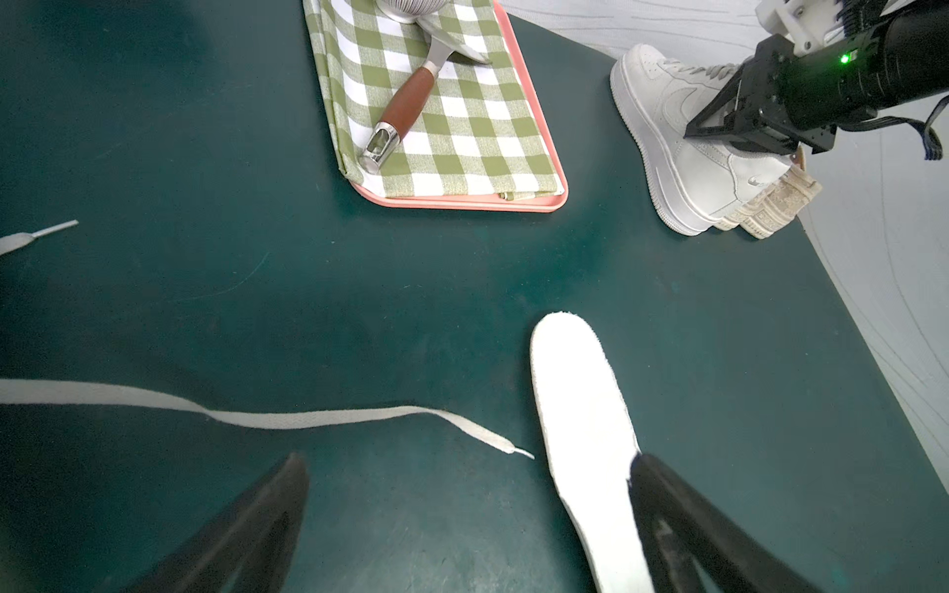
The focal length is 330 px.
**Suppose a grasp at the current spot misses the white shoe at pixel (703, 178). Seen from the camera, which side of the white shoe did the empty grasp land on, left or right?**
left

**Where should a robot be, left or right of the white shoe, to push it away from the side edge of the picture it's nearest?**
right

